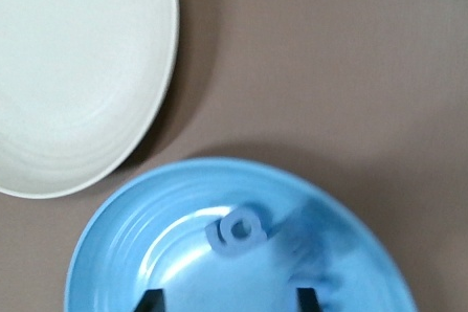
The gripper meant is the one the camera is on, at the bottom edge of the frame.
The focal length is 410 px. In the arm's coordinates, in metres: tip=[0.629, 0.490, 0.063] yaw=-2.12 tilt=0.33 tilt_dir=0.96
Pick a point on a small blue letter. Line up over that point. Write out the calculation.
Small blue letter: pixel (237, 231)
Where the gripper would land: (270, 259)
Offset right in the picture ~ -0.017 m
Offset up in the picture ~ 0.015 m
Picture right, in the arm's axes = (cos(yaw), sin(yaw)) = (cos(-2.12), sin(-2.12)) = (-0.522, -0.853)
Picture up, in the arm's axes = (-sin(yaw), cos(yaw)) = (0.853, -0.522)
Move = offset right * picture right + offset up * picture up = -0.017 * (-0.522, -0.853) + 0.015 * (0.853, -0.522) = (0.022, 0.007) m
Target = tip + move = (0.629, 0.490) + (0.022, 0.007) = (0.651, 0.497) m
Distance to move = sqrt(0.022**2 + 0.007**2) = 0.023 m
Lined up to begin with (within 0.02 m)? 0.023 >= 0.02, so no
